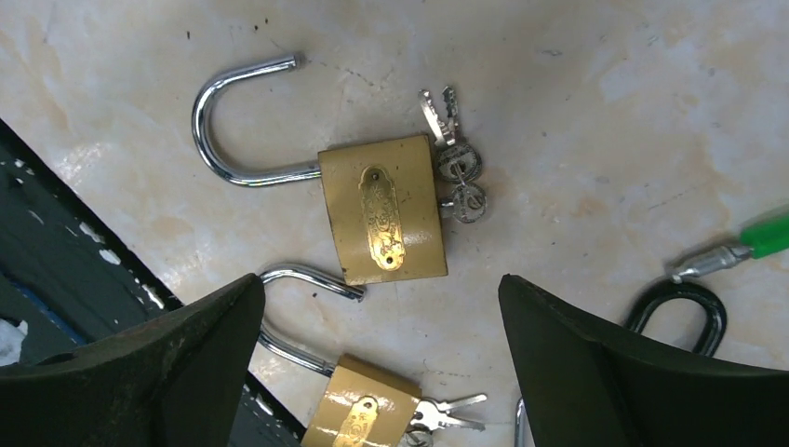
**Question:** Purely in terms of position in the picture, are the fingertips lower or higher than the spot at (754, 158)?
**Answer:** In the picture, the fingertips appear lower than the spot at (754, 158).

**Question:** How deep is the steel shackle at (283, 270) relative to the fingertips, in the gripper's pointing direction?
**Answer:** 1.5 in or so.

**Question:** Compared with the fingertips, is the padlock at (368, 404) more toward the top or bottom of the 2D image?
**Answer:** The padlock at (368, 404) is nearer the bottom of the 2D image than the fingertips.

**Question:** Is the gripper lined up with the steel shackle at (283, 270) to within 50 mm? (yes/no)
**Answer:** no

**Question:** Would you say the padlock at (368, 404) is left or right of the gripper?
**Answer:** From what I can see, left.

